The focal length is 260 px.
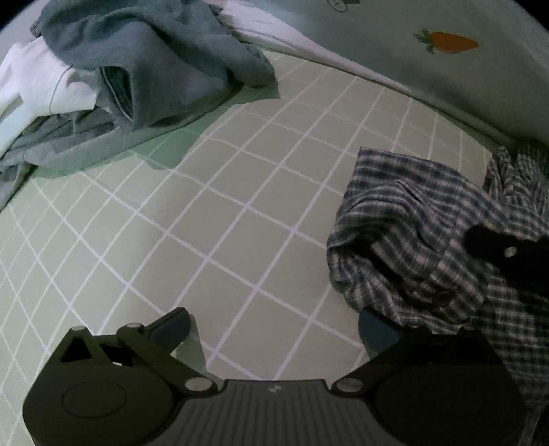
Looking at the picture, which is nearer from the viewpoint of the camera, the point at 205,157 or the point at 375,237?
the point at 375,237

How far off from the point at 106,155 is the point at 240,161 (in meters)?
0.140

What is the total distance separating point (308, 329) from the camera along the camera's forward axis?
149 millimetres

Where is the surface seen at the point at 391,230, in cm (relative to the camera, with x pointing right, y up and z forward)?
(6.3, 0.9, 13.1)

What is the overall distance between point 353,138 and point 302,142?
0.166 feet

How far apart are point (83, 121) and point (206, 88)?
0.432 feet

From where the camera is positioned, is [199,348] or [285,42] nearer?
[199,348]

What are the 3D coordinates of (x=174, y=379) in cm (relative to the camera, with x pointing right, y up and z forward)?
(-2.9, -3.7, 6.1)

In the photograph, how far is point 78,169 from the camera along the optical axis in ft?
0.649

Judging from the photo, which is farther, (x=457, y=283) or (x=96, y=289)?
(x=96, y=289)

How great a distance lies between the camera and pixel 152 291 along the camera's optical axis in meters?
0.156

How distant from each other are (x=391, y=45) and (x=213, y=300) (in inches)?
12.84

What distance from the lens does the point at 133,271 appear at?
161mm

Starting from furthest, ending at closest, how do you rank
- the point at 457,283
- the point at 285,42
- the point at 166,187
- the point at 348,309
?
the point at 285,42
the point at 166,187
the point at 348,309
the point at 457,283

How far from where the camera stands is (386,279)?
0.466 feet

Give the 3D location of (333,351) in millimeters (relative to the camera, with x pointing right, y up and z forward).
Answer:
(34, -63, 144)

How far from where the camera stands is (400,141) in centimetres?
21.6

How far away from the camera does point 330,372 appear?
138 millimetres

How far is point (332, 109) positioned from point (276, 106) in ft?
0.191

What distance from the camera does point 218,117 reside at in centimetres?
22.4

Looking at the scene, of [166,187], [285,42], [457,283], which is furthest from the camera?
[285,42]

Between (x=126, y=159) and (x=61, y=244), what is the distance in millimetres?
102

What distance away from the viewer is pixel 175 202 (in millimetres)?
183
